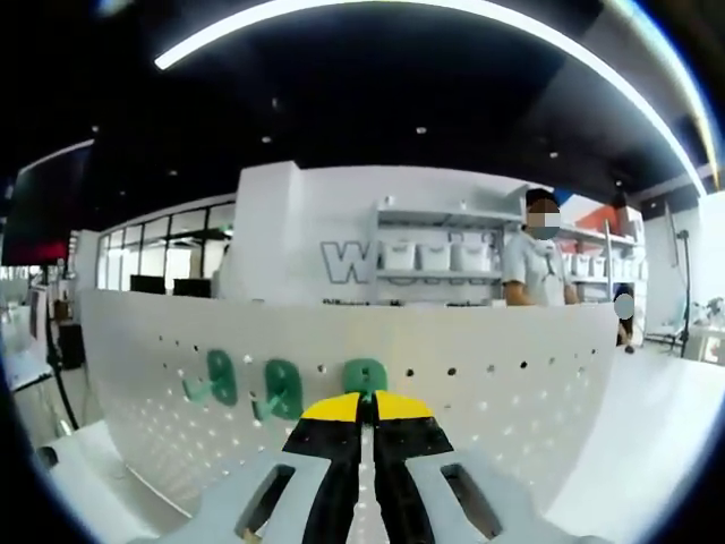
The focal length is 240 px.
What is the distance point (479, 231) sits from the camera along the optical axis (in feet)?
8.421

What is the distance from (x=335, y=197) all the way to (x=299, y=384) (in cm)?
278.3

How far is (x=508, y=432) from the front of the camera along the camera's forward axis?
125 mm

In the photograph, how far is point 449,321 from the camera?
0.131 meters

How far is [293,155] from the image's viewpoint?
2.447 m

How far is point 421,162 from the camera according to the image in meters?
2.543

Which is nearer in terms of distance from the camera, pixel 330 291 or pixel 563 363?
pixel 563 363

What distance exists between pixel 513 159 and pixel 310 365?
3.063 m

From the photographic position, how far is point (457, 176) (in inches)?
100.88

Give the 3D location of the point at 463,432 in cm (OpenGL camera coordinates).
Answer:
(6.5, -10.1, -12.8)

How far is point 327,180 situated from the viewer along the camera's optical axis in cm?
270.8

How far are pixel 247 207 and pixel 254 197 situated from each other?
146 millimetres

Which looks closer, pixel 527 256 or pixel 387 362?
pixel 387 362

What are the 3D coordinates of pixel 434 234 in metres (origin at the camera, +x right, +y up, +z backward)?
(0.748, 0.518, -2.556)

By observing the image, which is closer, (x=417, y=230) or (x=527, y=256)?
(x=527, y=256)

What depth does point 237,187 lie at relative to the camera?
3.041 meters

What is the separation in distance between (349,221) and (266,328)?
2641mm
